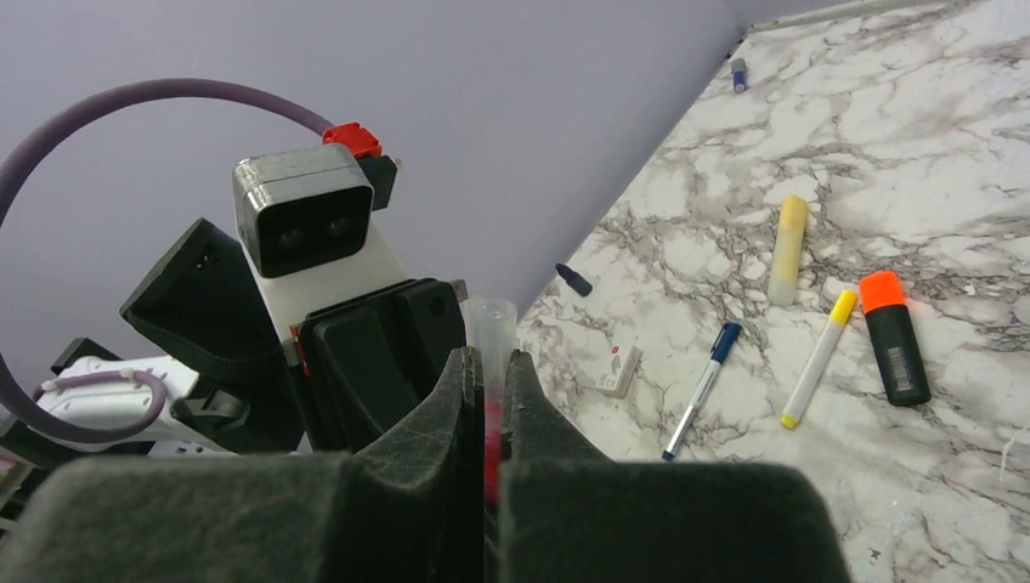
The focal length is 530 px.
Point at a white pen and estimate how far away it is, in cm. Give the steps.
Location: (845, 300)
Edge pixels: (786, 427), (851, 290)
Size in pixels = √((851 − 786)² + (427 − 290)²) = 152 px
True size ≈ 12.4 cm
Depth = focal length × true size ÷ size in pixels = 530 × 12.4 ÷ 152 = 43.2 cm
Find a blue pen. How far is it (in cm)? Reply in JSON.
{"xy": [731, 328], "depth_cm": 48.4}
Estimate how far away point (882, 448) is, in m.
0.350
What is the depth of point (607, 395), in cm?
55.7
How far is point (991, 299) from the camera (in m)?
0.353
